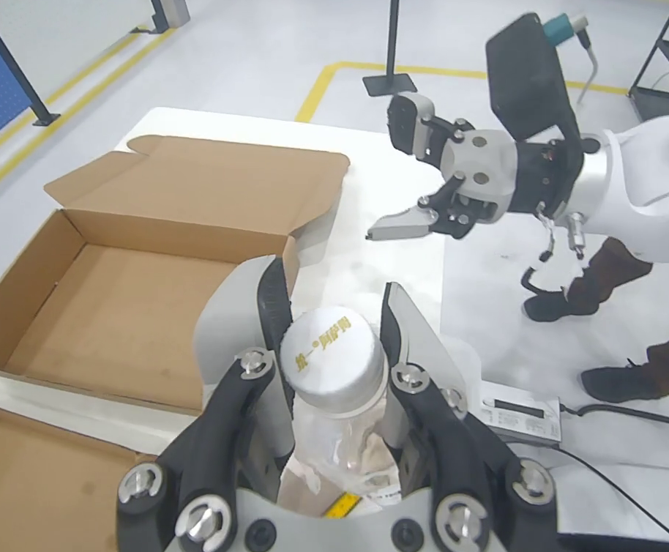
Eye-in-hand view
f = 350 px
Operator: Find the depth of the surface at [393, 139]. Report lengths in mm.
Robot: I'd say 346 millimetres.
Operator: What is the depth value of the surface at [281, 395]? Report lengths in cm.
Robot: It's about 9.6 centimetres away.
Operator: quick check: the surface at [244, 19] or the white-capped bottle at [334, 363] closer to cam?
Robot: I'd say the white-capped bottle at [334, 363].
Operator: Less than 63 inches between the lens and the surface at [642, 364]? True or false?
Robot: True.
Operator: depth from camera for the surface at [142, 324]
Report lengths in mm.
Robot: Roughly 425 millimetres.
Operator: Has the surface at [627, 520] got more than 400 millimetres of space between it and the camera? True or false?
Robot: True.
